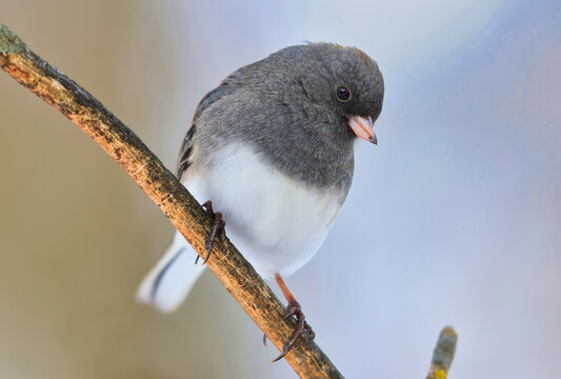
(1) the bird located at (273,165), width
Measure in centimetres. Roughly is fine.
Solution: 6 centimetres.
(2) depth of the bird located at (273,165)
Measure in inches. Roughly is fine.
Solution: 11 inches.
